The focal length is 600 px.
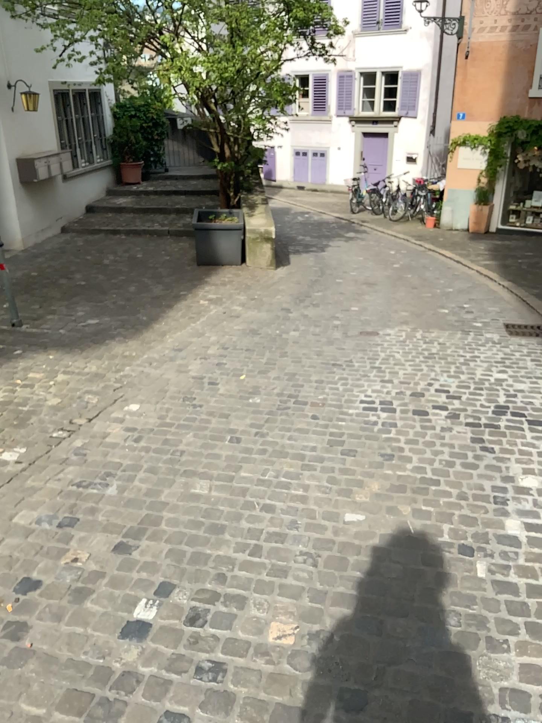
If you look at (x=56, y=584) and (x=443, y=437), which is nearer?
(x=56, y=584)

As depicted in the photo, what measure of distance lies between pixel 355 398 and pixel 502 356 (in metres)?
1.55

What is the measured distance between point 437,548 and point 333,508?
49 centimetres

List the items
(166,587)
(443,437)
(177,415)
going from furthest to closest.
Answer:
(177,415)
(443,437)
(166,587)

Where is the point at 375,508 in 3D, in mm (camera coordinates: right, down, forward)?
(473, 692, 2701)

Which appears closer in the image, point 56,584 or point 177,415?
point 56,584

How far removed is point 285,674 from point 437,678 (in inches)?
18.1

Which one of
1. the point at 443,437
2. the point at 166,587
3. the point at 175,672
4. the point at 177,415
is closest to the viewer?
the point at 175,672

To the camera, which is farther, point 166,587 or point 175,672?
point 166,587

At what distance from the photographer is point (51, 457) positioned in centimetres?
318

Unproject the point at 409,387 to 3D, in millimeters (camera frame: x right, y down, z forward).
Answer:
(951, 227, 4117)

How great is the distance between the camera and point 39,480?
9.71ft

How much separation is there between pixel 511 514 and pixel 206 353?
2.73m

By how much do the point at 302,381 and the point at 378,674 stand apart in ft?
8.22

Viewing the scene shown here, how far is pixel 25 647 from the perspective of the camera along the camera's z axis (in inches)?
76.5

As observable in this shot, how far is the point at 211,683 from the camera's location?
180cm

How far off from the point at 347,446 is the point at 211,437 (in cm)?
75

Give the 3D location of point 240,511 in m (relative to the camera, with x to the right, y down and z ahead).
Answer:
(-0.13, 0.70, 2.68)

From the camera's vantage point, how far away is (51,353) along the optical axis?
466 centimetres

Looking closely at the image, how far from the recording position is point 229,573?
228 centimetres

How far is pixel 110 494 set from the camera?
9.27 feet

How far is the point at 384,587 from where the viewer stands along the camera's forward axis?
2195 millimetres

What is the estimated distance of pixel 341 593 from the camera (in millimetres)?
2170
